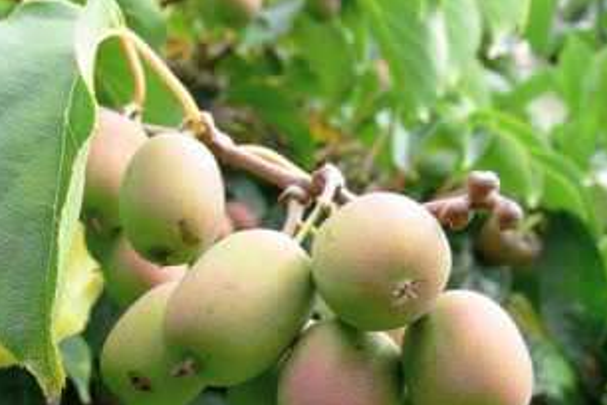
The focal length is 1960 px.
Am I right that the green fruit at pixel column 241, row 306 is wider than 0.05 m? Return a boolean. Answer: False
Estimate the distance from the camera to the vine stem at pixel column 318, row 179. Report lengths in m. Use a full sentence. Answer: In camera coordinates, the vine stem at pixel column 318, row 179 has a depth of 0.35 m.
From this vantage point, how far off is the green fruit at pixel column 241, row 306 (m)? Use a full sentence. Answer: From the lens, the green fruit at pixel column 241, row 306 is about 0.32 m away.
